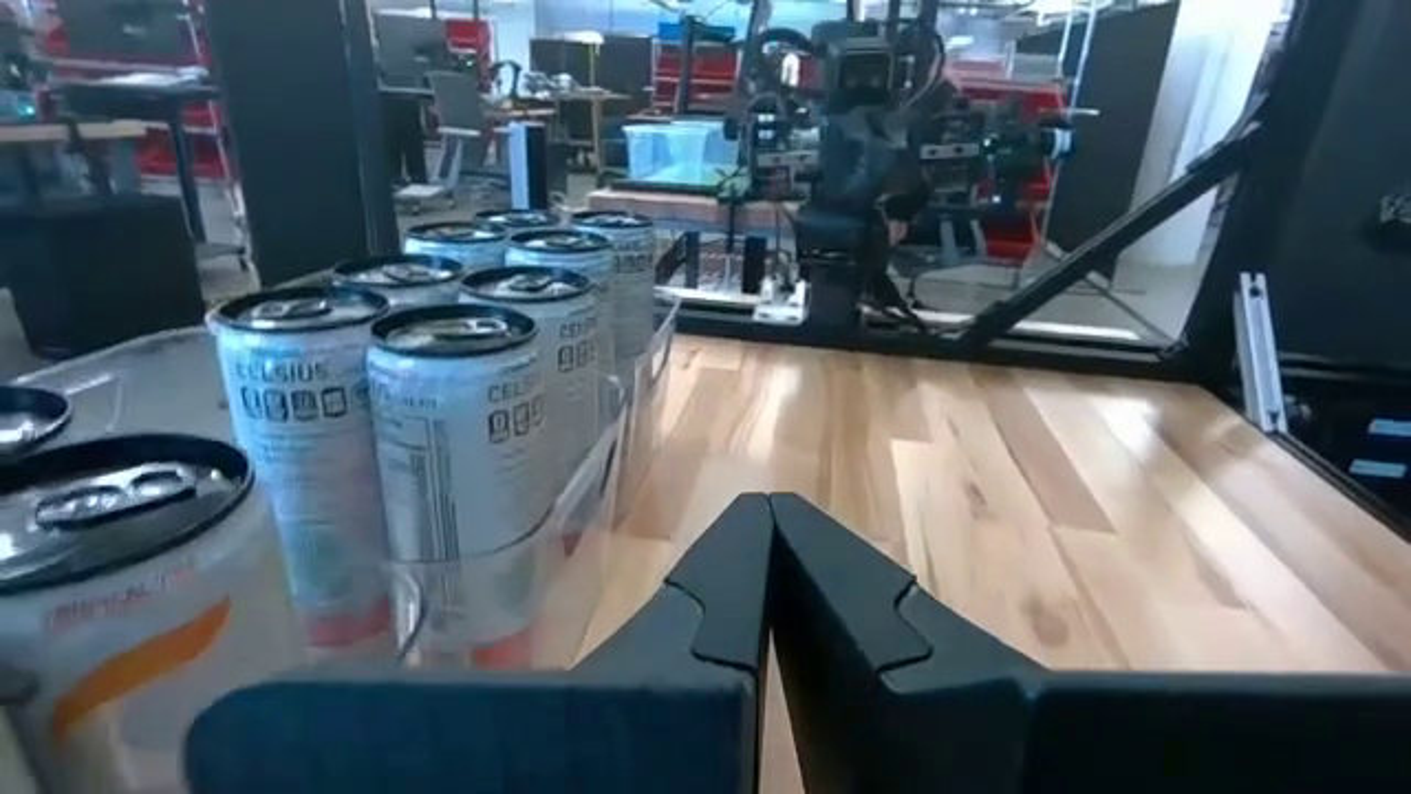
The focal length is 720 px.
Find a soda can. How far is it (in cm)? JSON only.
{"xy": [413, 279], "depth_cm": 29.3}
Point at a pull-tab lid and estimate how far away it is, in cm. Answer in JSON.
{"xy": [437, 331], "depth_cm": 23.7}
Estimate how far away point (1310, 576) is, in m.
0.403
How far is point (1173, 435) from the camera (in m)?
0.573
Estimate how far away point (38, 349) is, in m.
2.844
